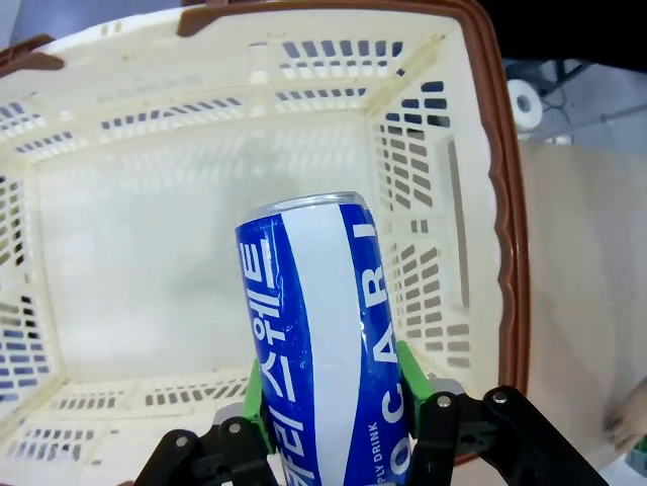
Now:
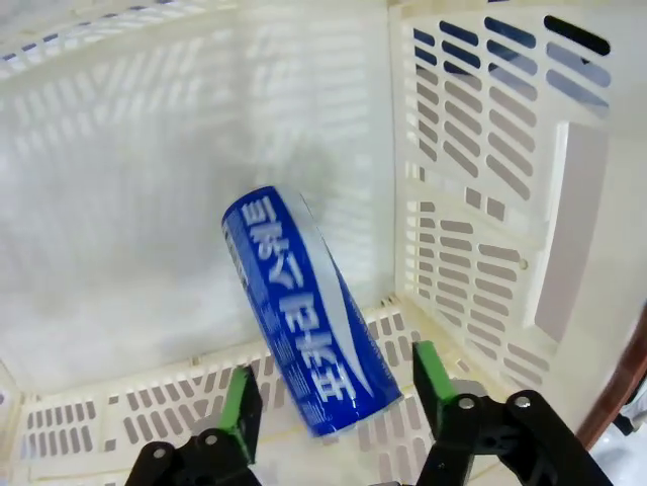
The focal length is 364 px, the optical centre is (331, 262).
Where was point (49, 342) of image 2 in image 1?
[105, 333]
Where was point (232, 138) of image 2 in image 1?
[259, 200]
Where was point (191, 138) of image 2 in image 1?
[233, 197]
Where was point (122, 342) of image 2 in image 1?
[163, 343]
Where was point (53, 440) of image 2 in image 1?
[83, 403]
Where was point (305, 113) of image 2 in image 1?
[308, 187]
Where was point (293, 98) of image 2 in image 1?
[300, 176]
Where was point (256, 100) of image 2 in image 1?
[275, 177]
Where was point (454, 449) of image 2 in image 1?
on the gripper
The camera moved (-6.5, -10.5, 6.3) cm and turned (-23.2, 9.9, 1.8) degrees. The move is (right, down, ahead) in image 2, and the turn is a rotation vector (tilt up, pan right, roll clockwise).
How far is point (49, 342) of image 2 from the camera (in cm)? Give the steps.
Same point in image 1: (105, 333)
Lens distortion: too large to triangulate
Depth ≈ 21.7 cm
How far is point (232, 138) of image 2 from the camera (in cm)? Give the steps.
Same point in image 1: (259, 200)
Lens distortion: too large to triangulate
Depth ≈ 20.5 cm
